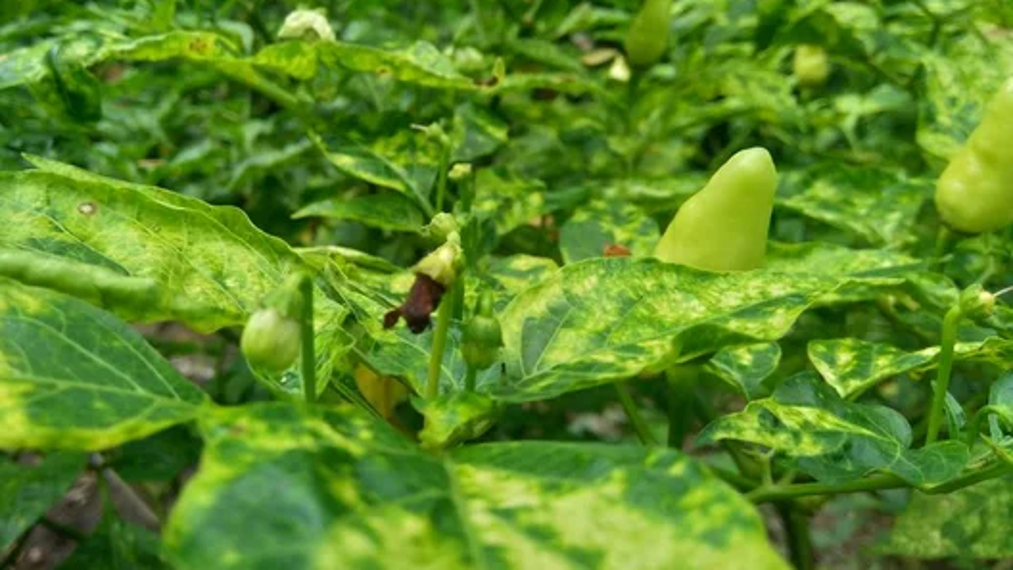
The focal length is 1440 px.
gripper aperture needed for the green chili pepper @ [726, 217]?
0.7 in
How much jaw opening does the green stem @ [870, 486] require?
0.1 in
